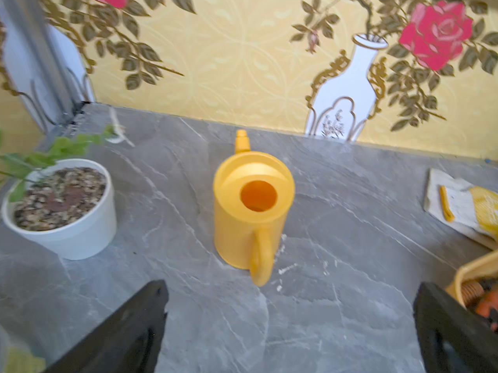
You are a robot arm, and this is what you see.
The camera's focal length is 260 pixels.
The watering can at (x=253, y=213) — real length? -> The physical length of the watering can at (x=253, y=213) comes to roughly 5.5 inches.
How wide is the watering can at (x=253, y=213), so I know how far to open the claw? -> Side to side, the width of the watering can at (x=253, y=213) is about 3.1 inches.
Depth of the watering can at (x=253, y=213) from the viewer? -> The watering can at (x=253, y=213) appears at a camera distance of 10.7 inches.
